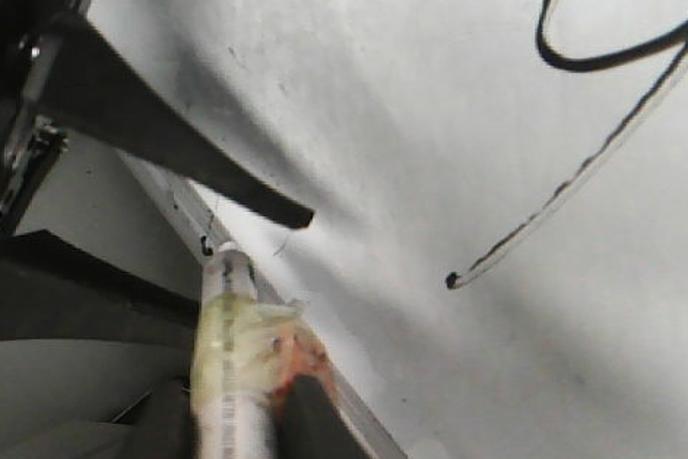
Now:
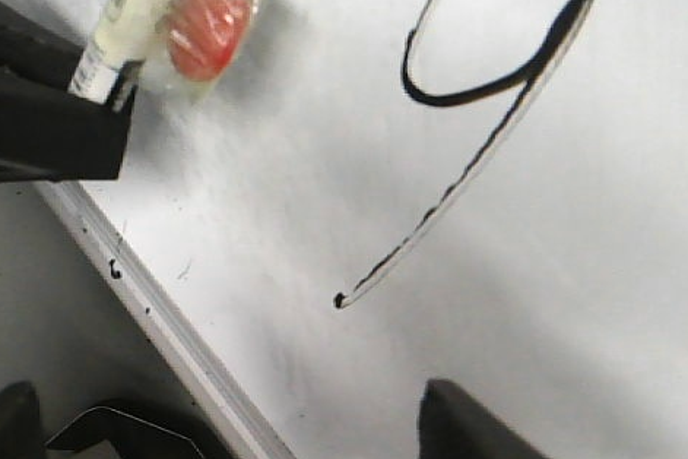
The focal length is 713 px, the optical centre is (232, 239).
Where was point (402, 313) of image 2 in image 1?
[523, 294]
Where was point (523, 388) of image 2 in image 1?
[662, 376]
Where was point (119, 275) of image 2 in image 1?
[210, 252]
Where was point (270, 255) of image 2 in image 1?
[375, 232]
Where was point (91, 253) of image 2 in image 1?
[182, 231]
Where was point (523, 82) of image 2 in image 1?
[681, 43]
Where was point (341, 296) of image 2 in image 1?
[454, 275]
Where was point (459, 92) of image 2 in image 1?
[603, 55]
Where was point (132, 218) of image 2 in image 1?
hidden
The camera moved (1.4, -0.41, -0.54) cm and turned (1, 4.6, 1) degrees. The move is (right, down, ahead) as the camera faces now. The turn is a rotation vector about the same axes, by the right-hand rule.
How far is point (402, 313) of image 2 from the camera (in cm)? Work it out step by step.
Same point in image 1: (523, 294)
Lens distortion: small
Corrected for the turn = (523, 294) rotated by (-1, -4.6, -1) degrees = (460, 300)
Disparity in x = 460 − 402 = 58 px
Pixels from centre = 460 − 232 = 228 px
Depth = (focal length × move right − pixels from centre × move ahead) ÷ disparity = (713 × 1.4 − 228 × (-0.54)) ÷ 58 = (998.2 − (-123.12)) ÷ 58 = 1121.32 ÷ 58 = 19.3 cm
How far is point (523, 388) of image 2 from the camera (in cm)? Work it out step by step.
Same point in image 1: (662, 376)
Lens distortion: small
Corrected for the turn = (662, 376) rotated by (-1, -4.6, -1) degrees = (591, 376)
Disparity in x = 591 − 523 = 68 px
Pixels from centre = 591 − 232 = 359 px
Depth = (focal length × move right − pixels from centre × move ahead) ÷ disparity = (713 × 1.4 − 359 × (-0.54)) ÷ 68 = (998.2 − (-193.86)) ÷ 68 = 1192.06 ÷ 68 = 17.5 cm
